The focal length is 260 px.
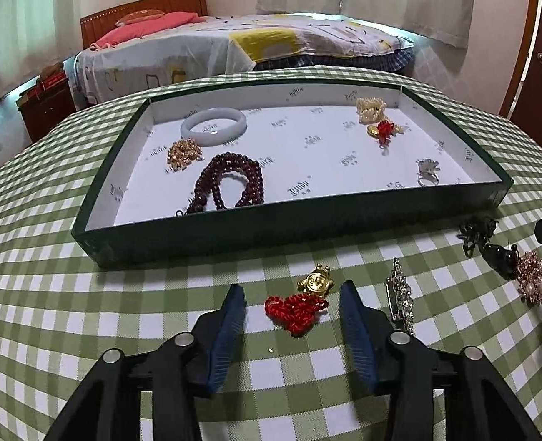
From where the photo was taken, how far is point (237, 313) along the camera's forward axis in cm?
10.7

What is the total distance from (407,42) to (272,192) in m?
1.740

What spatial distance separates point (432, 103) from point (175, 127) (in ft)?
1.362

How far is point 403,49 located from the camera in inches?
44.91

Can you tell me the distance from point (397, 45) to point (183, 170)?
1552 mm

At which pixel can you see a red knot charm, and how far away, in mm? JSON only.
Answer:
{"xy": [385, 131], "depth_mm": 232}

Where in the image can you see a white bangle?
[213, 127]

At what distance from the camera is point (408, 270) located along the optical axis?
0.138 meters

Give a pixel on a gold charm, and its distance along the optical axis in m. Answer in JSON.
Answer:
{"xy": [317, 281], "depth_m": 0.132}

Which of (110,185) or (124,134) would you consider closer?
(110,185)

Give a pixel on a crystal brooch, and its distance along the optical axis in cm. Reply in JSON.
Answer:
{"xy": [402, 302], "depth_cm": 11.6}

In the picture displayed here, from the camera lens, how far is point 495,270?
130 millimetres

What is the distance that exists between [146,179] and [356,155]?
0.187 metres

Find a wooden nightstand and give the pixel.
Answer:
(46, 106)

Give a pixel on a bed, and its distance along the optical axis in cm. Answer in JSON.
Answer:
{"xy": [239, 47], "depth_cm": 47.5}

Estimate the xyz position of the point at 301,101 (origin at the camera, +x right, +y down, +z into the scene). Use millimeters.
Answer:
(36, -148, 291)

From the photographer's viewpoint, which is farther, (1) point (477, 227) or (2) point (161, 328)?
(1) point (477, 227)

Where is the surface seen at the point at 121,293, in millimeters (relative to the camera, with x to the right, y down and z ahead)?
(-91, 43, 131)

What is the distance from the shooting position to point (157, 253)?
0.139m

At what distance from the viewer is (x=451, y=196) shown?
14.3 cm

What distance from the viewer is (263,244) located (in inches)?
5.87

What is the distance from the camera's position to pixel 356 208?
137 millimetres

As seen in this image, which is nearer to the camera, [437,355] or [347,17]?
[437,355]
